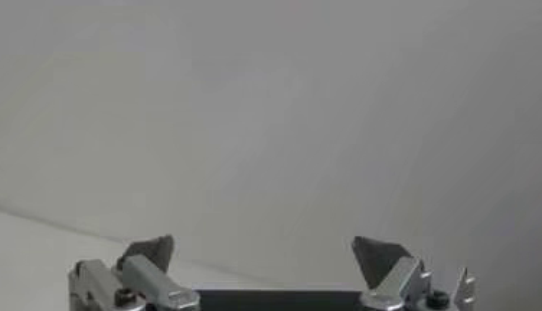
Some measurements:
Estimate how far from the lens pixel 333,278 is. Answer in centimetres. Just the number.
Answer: 60.5
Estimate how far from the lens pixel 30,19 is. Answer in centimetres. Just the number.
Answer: 58.6
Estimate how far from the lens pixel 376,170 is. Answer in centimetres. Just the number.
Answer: 58.0
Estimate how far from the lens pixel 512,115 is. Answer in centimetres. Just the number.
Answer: 55.6
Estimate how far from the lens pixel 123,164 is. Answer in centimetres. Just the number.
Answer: 60.4
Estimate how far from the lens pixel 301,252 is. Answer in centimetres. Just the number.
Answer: 60.3
